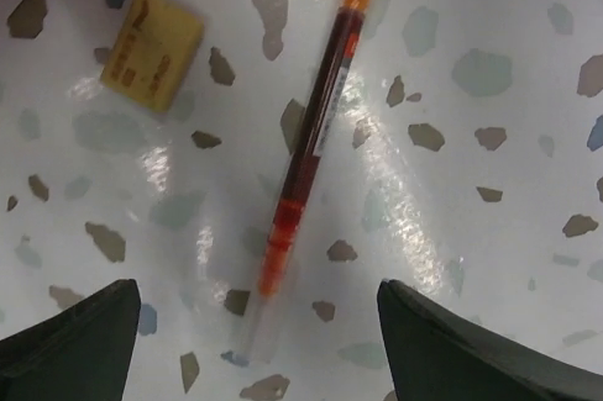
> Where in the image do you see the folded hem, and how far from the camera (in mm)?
I can't answer that: there isn't a folded hem in the photo.
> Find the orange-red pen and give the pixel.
(307, 164)
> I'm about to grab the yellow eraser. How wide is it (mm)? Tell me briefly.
That'd be about 24 millimeters.
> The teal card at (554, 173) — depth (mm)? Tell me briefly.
I don't see any teal card in this image.
